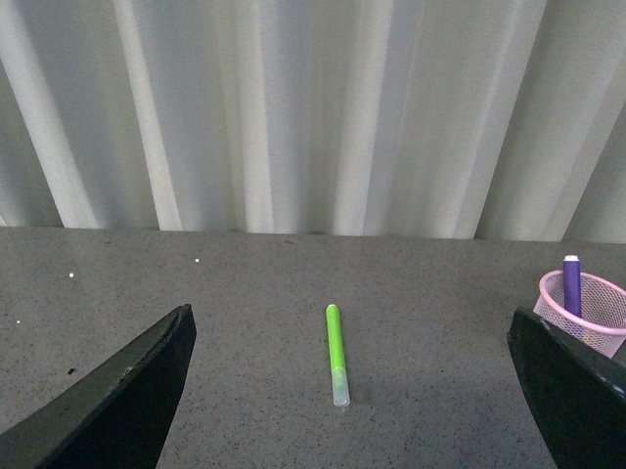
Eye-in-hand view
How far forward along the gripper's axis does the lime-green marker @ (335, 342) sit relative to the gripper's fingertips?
roughly 24.4 cm
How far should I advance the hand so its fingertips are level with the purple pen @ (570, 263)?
roughly 26.7 cm
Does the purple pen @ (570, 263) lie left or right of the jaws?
right
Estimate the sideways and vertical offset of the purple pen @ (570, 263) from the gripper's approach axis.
right: 26.7 cm and down: 15.8 cm
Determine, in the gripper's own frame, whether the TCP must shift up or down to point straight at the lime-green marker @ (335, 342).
down
